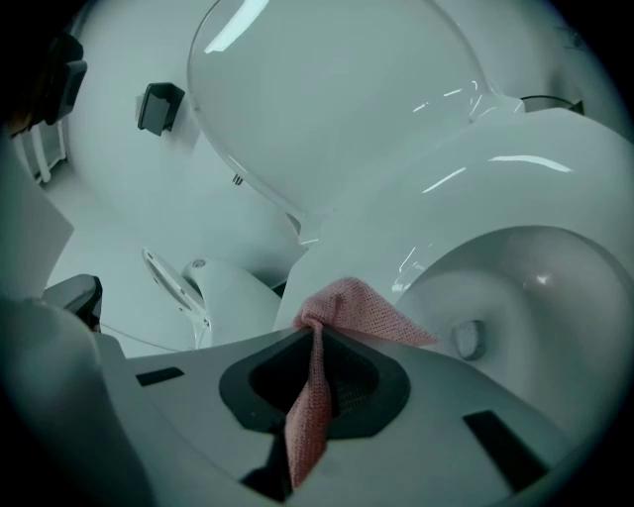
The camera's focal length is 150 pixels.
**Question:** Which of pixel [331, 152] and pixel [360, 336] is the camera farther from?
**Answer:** pixel [331, 152]

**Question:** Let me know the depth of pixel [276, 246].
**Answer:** 742 millimeters

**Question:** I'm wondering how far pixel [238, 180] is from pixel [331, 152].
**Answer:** 163 millimeters

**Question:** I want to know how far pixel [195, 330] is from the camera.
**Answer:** 583 millimeters

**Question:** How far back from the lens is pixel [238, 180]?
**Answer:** 225 millimeters

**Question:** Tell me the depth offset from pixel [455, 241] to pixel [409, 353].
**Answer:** -32 millimeters

